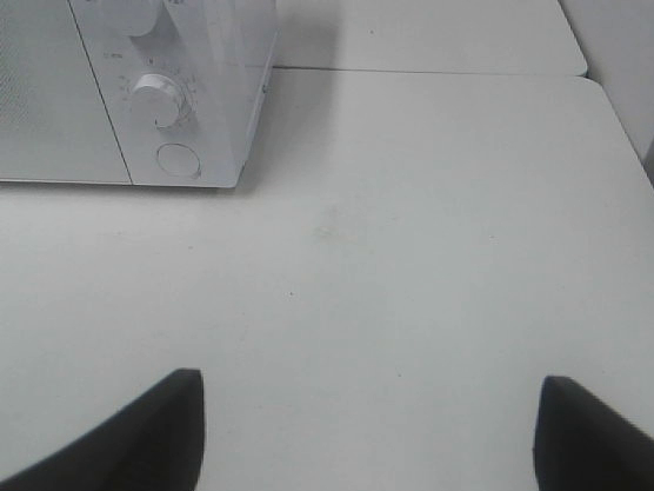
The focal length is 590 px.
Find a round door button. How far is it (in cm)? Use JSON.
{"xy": [179, 161], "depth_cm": 50.2}
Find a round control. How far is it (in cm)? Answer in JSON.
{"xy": [158, 99], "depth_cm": 44.1}
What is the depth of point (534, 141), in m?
0.601
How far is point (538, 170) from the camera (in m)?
0.570
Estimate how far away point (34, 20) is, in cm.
41.8
